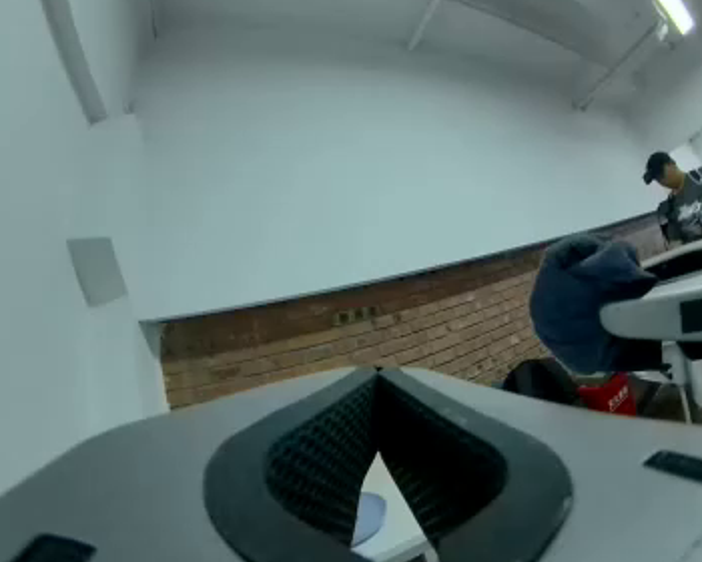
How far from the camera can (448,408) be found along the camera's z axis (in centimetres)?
8.5

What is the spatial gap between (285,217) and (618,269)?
3.809 feet

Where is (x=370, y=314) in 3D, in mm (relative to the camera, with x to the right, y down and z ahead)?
(83, 148, 1353)

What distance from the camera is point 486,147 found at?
67.00 inches

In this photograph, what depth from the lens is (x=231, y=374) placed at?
113.2cm

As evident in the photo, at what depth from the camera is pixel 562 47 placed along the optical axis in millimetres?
1954

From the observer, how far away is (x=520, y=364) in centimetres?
124.8

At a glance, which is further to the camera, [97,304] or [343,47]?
[343,47]

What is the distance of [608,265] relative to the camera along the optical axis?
5.88 inches

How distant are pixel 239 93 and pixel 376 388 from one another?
1.624 meters

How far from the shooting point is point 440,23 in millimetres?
1660

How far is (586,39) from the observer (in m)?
1.936

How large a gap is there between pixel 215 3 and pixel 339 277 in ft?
5.711

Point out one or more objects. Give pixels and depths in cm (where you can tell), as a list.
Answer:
- seated person (696,195)
- cloth (584,296): 16.5 cm

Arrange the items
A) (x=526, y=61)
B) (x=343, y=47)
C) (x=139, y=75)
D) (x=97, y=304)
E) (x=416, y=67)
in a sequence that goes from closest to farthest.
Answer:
(x=97, y=304) < (x=139, y=75) < (x=343, y=47) < (x=416, y=67) < (x=526, y=61)

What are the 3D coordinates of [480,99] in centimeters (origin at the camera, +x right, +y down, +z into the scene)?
(95.8, -131.2, 185.8)

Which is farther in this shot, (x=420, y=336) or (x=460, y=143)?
(x=460, y=143)

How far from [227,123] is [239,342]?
3.169ft
